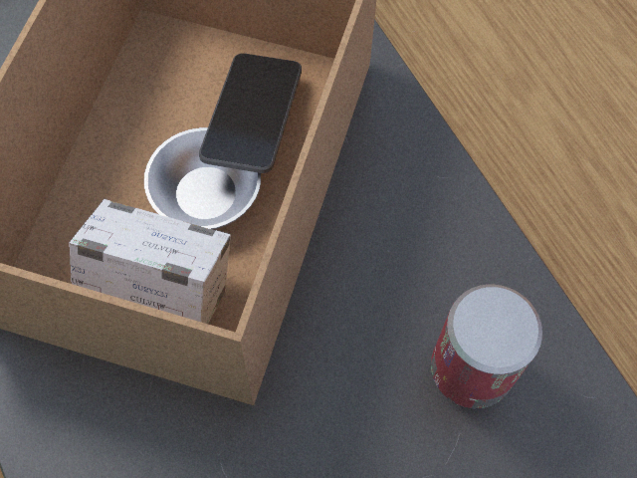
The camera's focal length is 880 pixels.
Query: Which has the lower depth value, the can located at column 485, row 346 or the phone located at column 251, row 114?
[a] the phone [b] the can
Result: [b]
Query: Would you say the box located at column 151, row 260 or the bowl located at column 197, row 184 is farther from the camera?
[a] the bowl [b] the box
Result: [a]
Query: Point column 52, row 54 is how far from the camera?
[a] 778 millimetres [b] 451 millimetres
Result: [a]
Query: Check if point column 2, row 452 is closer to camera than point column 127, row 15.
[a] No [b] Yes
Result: [b]
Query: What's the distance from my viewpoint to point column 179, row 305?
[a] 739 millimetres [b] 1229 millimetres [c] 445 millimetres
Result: [a]
